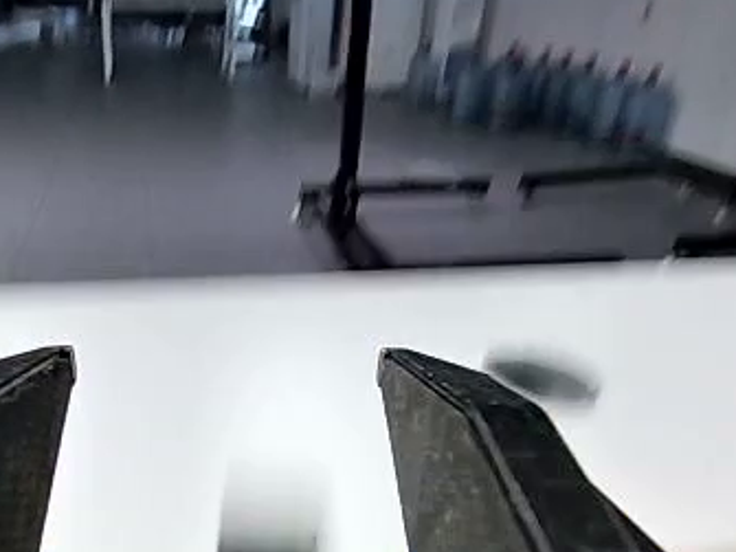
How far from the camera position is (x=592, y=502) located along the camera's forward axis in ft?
0.211

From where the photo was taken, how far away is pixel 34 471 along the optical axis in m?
0.074

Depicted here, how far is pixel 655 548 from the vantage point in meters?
0.063

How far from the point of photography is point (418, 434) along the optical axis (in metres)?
0.081

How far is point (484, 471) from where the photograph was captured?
67 millimetres
